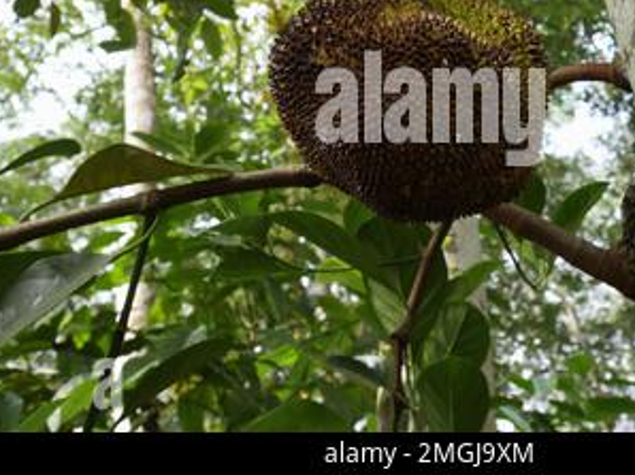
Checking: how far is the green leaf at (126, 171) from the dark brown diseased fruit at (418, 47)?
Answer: About 0.26 meters apart.
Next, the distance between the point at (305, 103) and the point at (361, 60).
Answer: 0.07 meters
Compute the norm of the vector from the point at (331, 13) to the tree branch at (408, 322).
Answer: Approximately 0.38 meters.
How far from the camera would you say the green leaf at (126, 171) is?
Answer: Looks like 1.34 meters.
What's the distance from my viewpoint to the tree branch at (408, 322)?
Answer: That's 1.58 meters.
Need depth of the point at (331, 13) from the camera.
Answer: 1.30 meters from the camera.
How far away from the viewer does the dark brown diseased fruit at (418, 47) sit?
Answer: The camera is 1.25 meters from the dark brown diseased fruit at (418, 47).
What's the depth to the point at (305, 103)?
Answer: About 1.31 meters from the camera.
